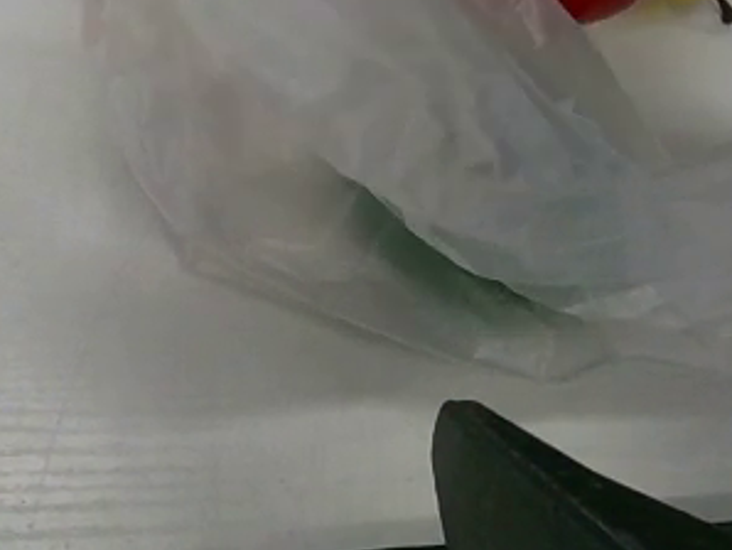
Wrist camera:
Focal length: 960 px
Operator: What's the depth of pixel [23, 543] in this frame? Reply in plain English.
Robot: Estimated at 233 mm.
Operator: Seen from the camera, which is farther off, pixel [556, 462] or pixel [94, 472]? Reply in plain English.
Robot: Pixel [94, 472] is further away.
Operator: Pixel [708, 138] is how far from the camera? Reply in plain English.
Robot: 355 mm or so.
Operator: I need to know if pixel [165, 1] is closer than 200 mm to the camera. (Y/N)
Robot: N
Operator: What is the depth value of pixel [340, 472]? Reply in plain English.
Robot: The camera is 271 mm from pixel [340, 472].
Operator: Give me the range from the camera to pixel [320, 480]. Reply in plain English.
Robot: Depth: 268 mm.
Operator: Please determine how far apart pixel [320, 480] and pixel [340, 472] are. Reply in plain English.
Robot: It's about 6 mm.
